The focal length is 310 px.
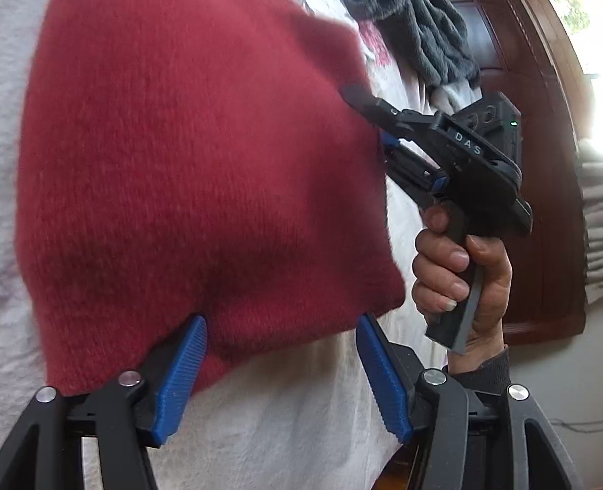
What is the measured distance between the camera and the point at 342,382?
0.993 ft

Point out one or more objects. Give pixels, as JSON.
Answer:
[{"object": "red garment", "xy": [192, 160]}]

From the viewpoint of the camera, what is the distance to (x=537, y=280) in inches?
32.12

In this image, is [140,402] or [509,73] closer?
[140,402]

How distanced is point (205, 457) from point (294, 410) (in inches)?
3.76

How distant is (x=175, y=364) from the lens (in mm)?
86

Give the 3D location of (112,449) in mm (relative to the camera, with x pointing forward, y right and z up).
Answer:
(46, -40, -46)

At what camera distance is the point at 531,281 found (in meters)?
0.825

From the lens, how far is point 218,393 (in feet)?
0.593

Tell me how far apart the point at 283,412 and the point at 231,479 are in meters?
0.074

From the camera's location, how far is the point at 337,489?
294 millimetres

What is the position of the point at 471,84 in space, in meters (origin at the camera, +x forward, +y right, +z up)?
(0.764, 0.556, 0.505)

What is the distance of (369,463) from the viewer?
0.368 metres

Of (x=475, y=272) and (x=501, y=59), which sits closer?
(x=475, y=272)

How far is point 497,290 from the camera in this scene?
0.208 m

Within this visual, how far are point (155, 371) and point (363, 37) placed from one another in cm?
53.3

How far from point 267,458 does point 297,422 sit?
44mm

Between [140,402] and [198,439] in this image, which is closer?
[140,402]
